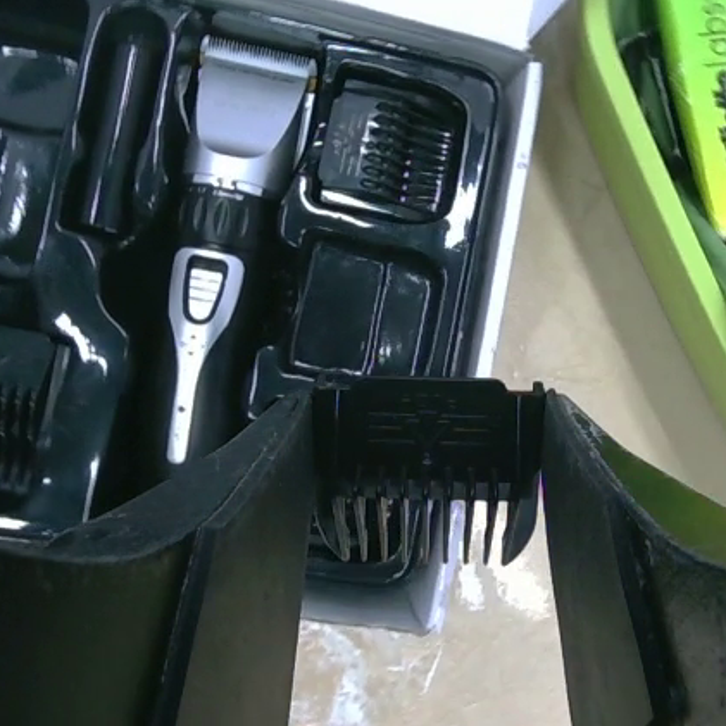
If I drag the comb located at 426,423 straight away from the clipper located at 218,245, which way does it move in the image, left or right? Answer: right
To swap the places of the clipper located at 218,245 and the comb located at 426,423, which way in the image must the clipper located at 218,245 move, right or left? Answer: right
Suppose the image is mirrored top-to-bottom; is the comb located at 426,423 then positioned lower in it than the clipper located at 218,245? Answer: no
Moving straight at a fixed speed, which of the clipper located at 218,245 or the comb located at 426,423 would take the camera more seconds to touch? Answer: the clipper
